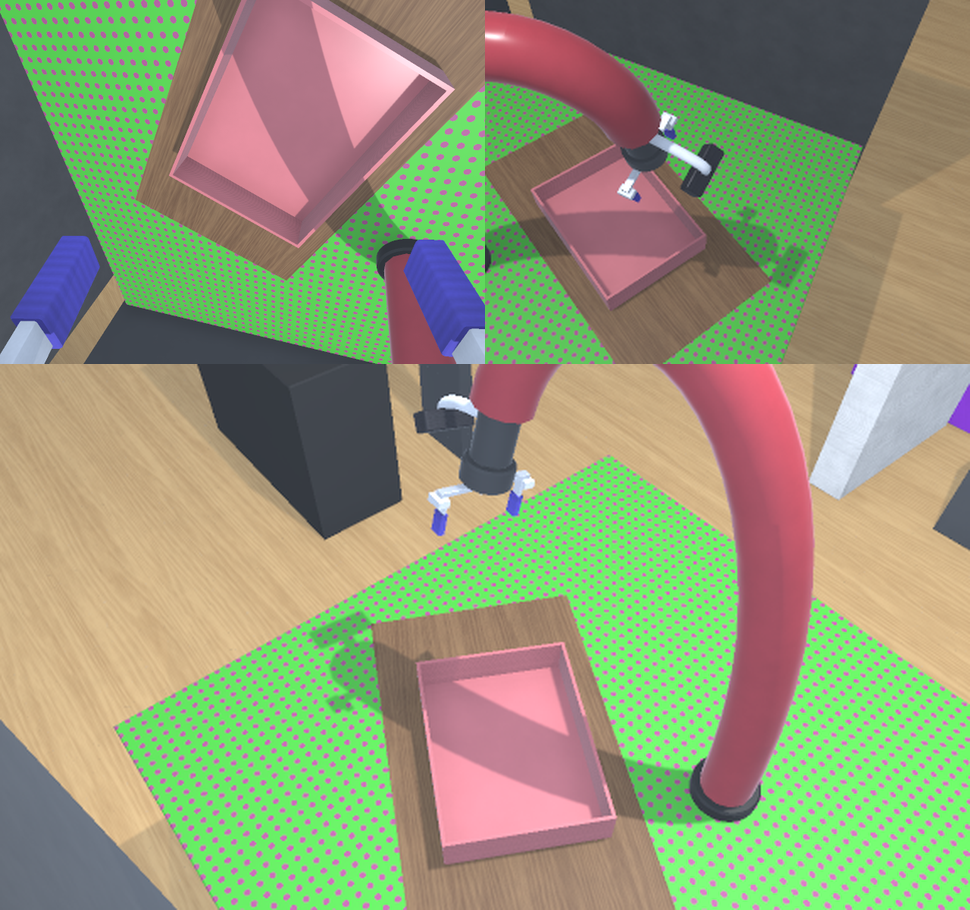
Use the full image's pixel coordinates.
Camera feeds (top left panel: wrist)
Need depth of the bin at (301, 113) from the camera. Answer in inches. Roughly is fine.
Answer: ~17 inches.
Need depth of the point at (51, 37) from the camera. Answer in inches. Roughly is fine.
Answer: ~18 inches.
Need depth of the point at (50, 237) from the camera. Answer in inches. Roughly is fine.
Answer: ~28 inches.
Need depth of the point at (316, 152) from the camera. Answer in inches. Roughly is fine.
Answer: ~18 inches.
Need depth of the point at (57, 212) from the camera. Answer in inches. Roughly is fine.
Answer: ~29 inches.
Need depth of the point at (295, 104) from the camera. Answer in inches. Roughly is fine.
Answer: ~16 inches.
